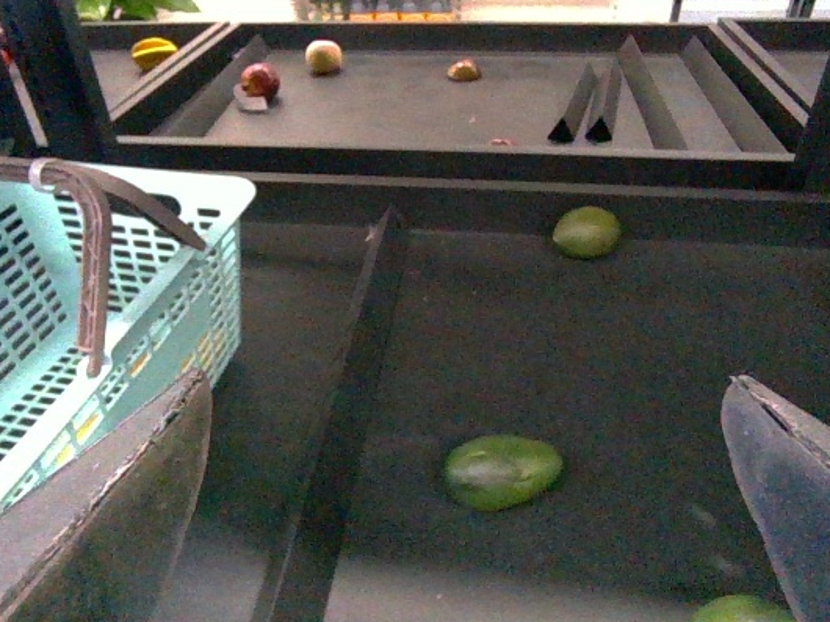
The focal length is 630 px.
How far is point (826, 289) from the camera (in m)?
0.766
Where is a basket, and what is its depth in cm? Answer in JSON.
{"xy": [8, 343], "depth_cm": 64.3}
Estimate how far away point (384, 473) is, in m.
0.559
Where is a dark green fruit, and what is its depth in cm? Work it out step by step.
Position in the image: (505, 470)
Edges: (443, 473), (561, 473)
Apparent size = 561 − 443 = 118 px
Real size ≈ 9.9 cm
Distance = focal length × real size ÷ apparent size = 630 × 9.9 ÷ 118 = 52.9 cm
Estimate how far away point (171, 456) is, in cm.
8.4
